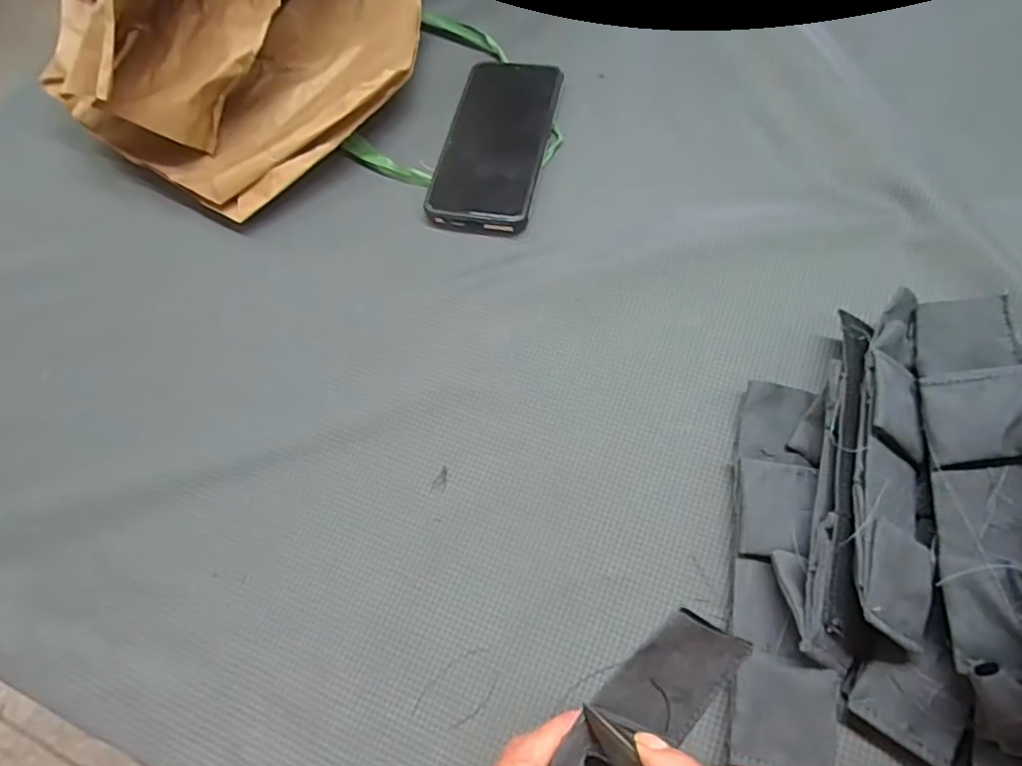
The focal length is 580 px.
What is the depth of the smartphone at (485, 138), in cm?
45.1
